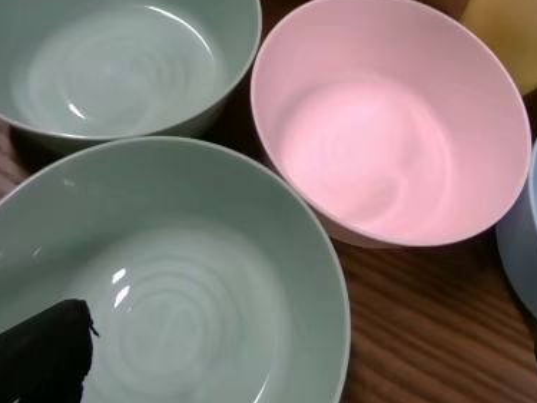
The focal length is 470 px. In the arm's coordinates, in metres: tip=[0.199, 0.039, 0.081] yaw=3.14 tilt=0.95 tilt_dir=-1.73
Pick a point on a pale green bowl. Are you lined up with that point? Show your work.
Pale green bowl: pixel (155, 228)
Going straight down, the gripper lands at: (261, 357)
Gap right in the picture ≈ -0.047 m
Gap up in the picture ≈ 0.047 m
Picture right, in the arm's axes = (cos(yaw), sin(yaw)) = (cos(3.14), sin(3.14)) = (-1.000, 0.002)
Picture up, in the arm's axes = (-sin(yaw), cos(yaw)) = (-0.002, -1.000)
Move = gap right × picture right + gap up × picture up = -0.047 × (-1.000, 0.002) + 0.047 × (-0.002, -1.000) = (0.047, -0.047) m
Goal = tip + move = (0.199, 0.039) + (0.047, -0.047) = (0.246, -0.008) m
Length of the move = √(0.047² + (-0.047)²) = 0.066 m
Lined up (within 0.02 m)? 0.066 ≥ 0.02, so no
